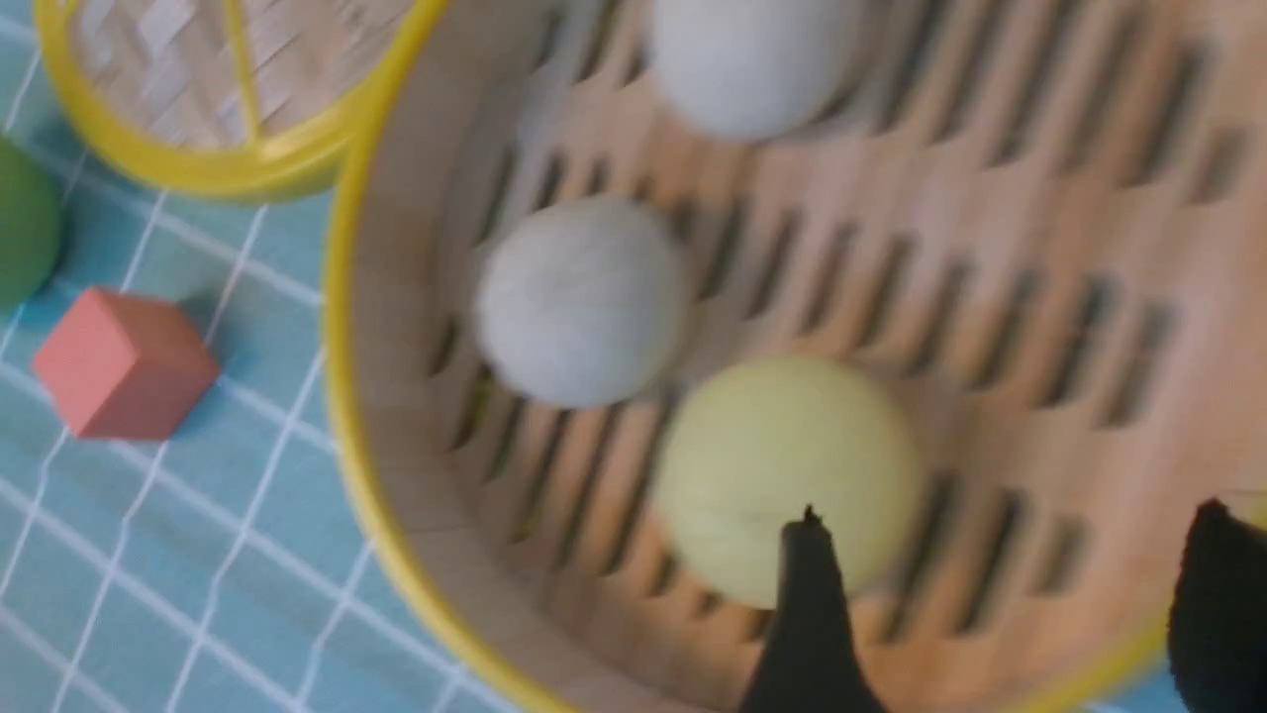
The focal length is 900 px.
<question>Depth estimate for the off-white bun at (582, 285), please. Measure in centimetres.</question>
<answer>19.7 centimetres.</answer>
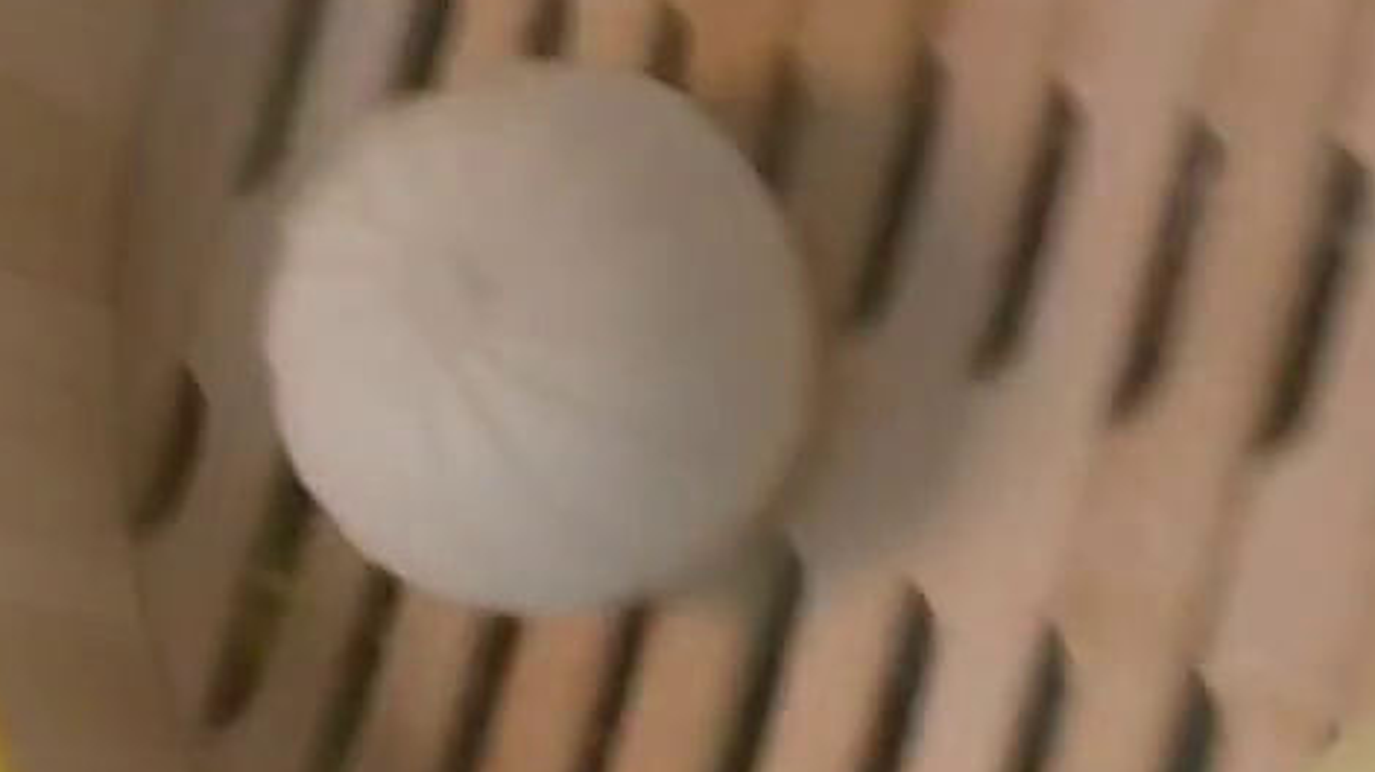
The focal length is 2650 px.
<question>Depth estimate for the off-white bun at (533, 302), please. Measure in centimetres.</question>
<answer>23.1 centimetres.</answer>
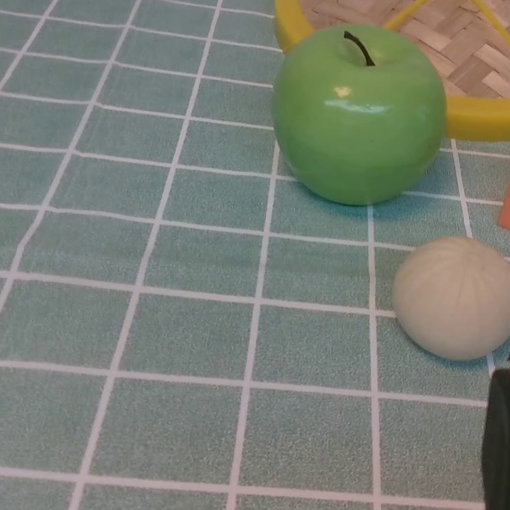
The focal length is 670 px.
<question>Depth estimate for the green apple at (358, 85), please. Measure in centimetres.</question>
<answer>27.9 centimetres.</answer>
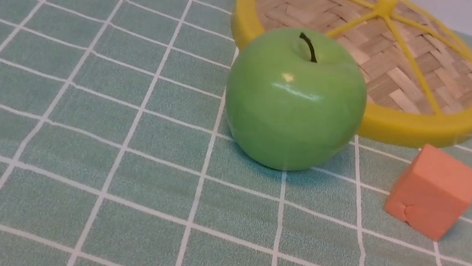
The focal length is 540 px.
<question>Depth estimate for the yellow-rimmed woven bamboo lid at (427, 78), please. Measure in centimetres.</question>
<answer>40.2 centimetres.</answer>
